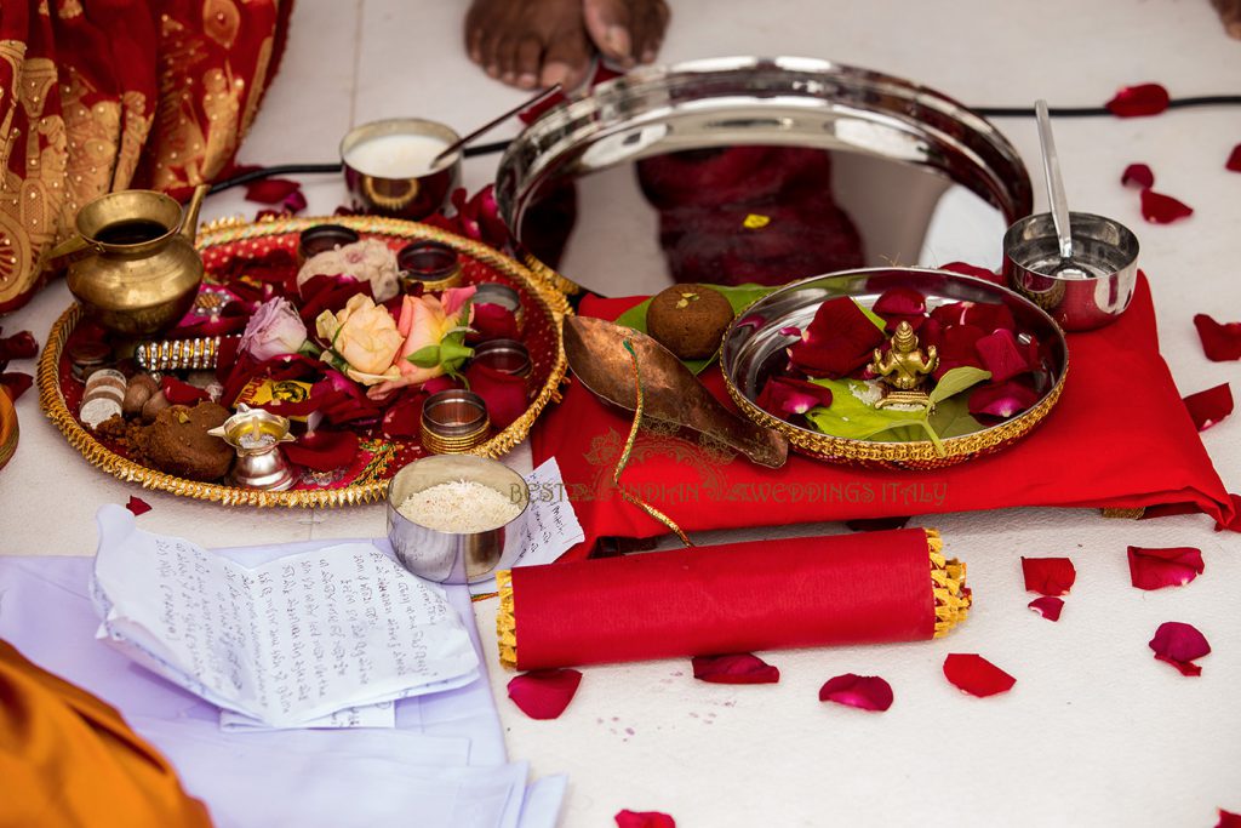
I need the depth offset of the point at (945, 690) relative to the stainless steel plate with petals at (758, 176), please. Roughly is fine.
Approximately -0.4 m.
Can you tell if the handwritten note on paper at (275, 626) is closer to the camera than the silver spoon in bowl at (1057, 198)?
Yes
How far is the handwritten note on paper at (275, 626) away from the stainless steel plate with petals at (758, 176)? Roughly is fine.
That's roughly 0.6 m.
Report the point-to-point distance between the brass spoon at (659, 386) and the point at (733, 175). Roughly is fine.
0.4 m or so.
